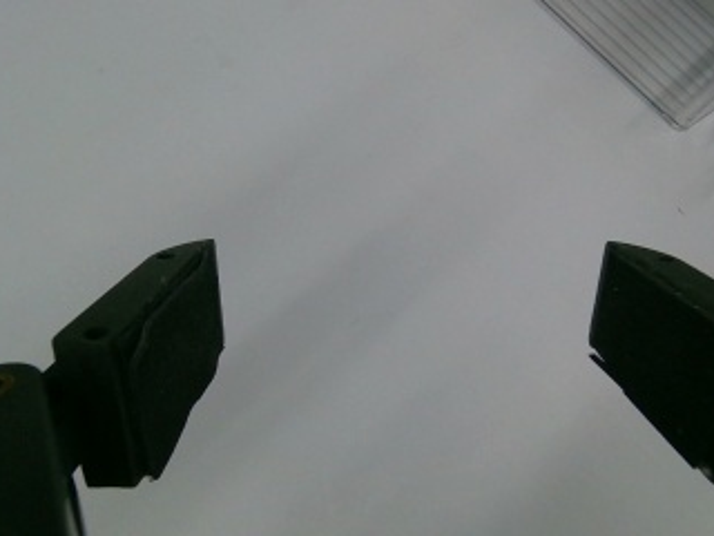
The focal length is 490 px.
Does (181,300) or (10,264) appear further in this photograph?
(10,264)

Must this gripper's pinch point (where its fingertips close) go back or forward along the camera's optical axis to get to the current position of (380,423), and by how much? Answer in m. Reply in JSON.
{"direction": "forward", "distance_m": 0.115}

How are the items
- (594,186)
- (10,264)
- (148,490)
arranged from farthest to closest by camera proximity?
1. (594,186)
2. (10,264)
3. (148,490)

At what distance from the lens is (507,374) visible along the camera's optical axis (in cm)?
24.0

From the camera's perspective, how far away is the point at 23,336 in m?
0.224

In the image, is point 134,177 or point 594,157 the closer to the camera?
point 134,177

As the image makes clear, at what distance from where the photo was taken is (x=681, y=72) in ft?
0.984

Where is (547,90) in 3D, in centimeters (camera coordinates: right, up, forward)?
(11.6, 10.8, 28.9)

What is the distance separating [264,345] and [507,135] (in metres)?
0.180

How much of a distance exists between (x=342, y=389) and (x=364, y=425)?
19 millimetres

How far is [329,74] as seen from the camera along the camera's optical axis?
0.277 metres

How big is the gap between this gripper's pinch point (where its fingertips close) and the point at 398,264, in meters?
0.137

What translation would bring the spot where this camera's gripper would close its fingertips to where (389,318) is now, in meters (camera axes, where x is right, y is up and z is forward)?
(0.002, -0.017, 0.129)

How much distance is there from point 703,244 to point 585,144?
89 mm

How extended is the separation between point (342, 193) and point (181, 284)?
7.14 inches

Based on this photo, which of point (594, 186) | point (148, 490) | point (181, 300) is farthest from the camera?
point (594, 186)

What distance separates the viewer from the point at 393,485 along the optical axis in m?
0.221

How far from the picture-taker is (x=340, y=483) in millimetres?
219

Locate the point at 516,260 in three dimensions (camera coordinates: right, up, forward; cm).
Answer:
(8.6, 0.4, 25.7)

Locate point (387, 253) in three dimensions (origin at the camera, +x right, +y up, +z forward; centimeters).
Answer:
(1.6, 0.8, 25.1)

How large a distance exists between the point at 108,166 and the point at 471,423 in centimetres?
22.2

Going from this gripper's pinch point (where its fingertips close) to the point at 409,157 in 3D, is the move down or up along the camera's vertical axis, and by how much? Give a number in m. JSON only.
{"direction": "up", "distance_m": 0.069}

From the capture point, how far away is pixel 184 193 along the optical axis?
24.9 centimetres

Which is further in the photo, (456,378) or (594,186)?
(594,186)

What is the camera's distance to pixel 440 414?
232mm

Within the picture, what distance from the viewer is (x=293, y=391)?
22.8cm

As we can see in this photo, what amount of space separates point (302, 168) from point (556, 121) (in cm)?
15.4
